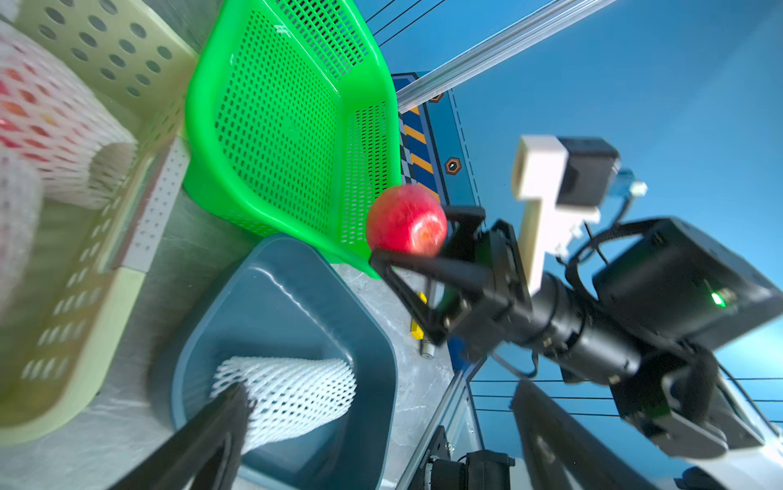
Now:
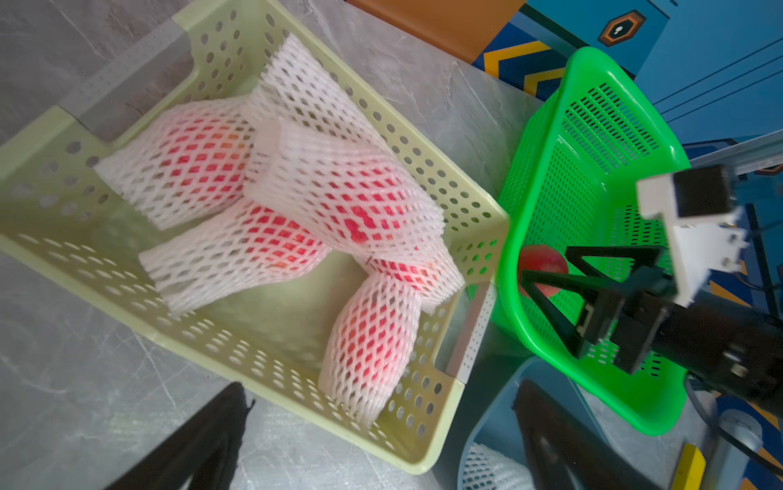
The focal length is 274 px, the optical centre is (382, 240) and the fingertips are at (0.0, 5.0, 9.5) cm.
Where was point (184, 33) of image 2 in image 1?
out of view
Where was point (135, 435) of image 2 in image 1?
out of view
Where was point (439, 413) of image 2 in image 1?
[88, 327]
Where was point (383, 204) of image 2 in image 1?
out of view
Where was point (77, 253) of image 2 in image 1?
out of view
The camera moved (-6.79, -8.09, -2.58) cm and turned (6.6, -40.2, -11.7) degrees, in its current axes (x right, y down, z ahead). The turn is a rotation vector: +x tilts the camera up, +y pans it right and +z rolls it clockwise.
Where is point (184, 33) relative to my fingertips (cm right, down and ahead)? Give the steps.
In image 1: out of view, so can't triangulate
Depth by eye ≈ 17.4 cm
Right of the camera ≈ -12.6 cm
Down from the camera ≈ -12.4 cm
Offset = (right, down, depth) - fingertips = (-12.6, -12.4, 17.4) - (0.0, 5.0, 9.5) = (-12.6, -17.4, 7.9) cm
Is that point where the fingertips would close? no
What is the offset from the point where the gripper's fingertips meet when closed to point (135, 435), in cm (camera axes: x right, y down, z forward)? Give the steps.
In image 1: out of view, so can't triangulate
Depth by eye ≈ 19.4 cm
Right of the camera ≈ -17.6 cm
Down from the camera ≈ 12.9 cm
Offset = (right, down, depth) - fingertips = (-17.6, 12.9, 19.4) - (0.0, 5.0, 9.5) = (-17.6, 7.9, 9.9) cm
Is that point where the fingertips would close? no
